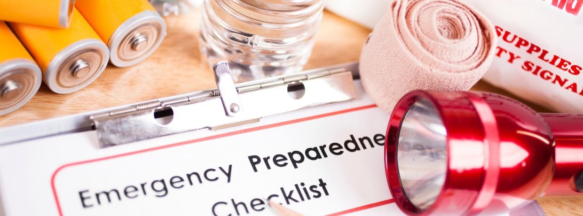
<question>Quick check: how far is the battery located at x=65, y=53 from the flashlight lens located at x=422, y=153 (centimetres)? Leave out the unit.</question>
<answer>16.4</answer>
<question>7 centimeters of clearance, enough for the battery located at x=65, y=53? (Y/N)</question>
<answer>Y</answer>
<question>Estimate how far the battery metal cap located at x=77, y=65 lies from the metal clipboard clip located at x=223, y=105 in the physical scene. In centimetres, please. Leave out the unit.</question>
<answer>6.8</answer>
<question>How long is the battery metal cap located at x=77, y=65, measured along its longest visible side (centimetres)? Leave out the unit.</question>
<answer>3.2</answer>
